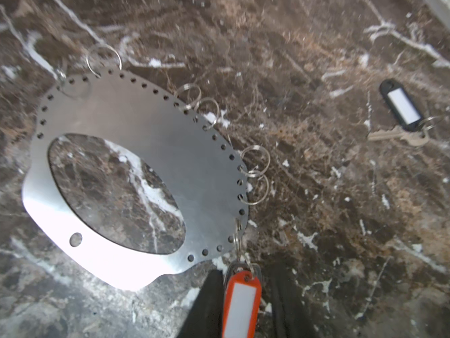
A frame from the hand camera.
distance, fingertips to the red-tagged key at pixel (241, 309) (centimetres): 6.1
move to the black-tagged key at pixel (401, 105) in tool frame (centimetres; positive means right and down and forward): [13.3, -3.4, 12.5]
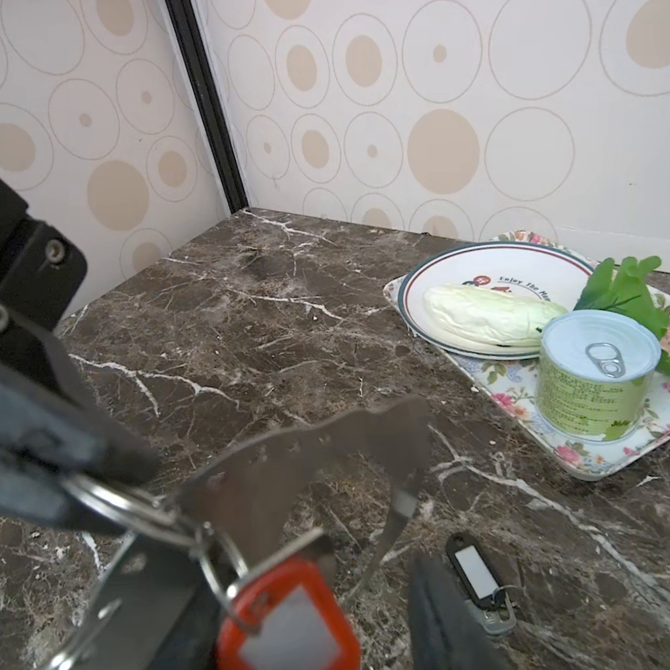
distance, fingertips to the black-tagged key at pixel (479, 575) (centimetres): 22.8
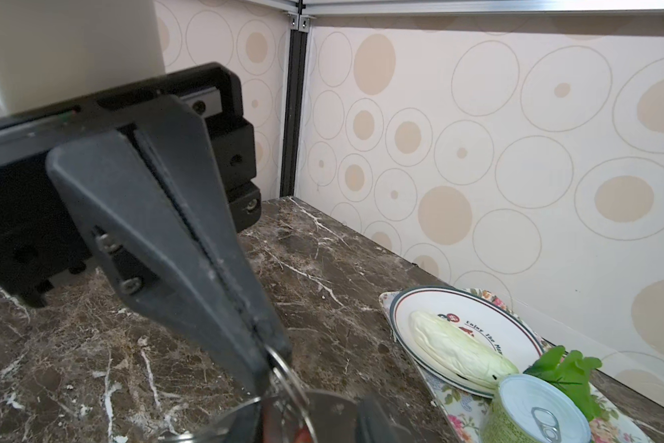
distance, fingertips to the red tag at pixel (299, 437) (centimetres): 0.7
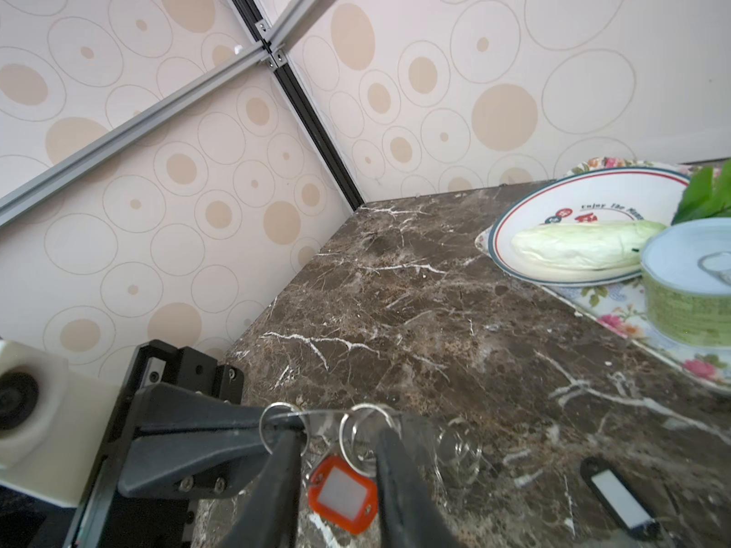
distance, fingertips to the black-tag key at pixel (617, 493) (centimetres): 23.8
